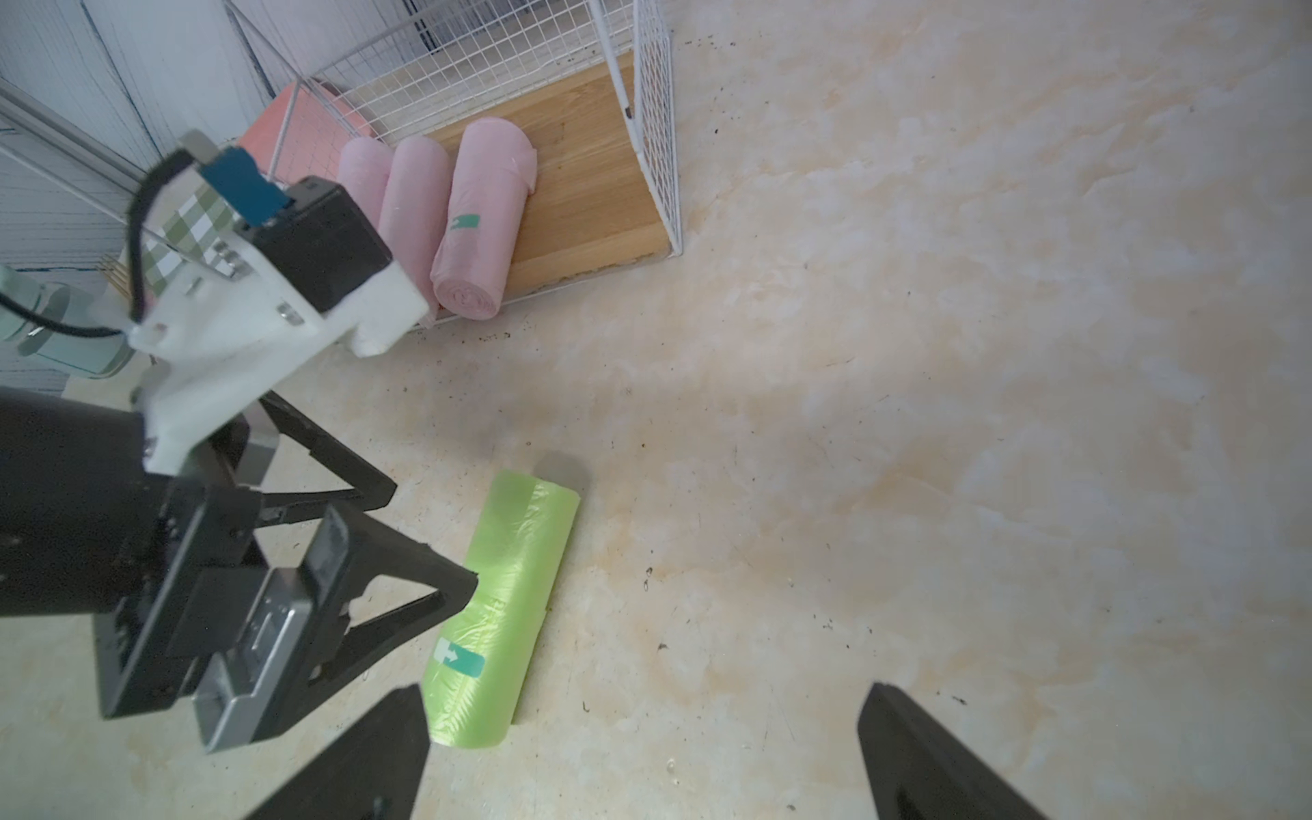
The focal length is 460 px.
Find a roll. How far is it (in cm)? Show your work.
Position in the image: (494, 180)
Opposite edges: (460, 315), (508, 121)
Span in the image = √((508 − 460)² + (315 − 121)²) = 200 px
True span ≈ 12.9 cm
Depth = focal length × true span ÷ span in the image = 460 × 12.9 ÷ 200 = 29.7 cm
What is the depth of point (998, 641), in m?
0.196
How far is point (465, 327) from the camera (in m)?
0.347
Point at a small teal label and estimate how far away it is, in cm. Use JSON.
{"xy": [467, 661], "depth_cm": 22.3}
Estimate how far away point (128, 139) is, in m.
0.595
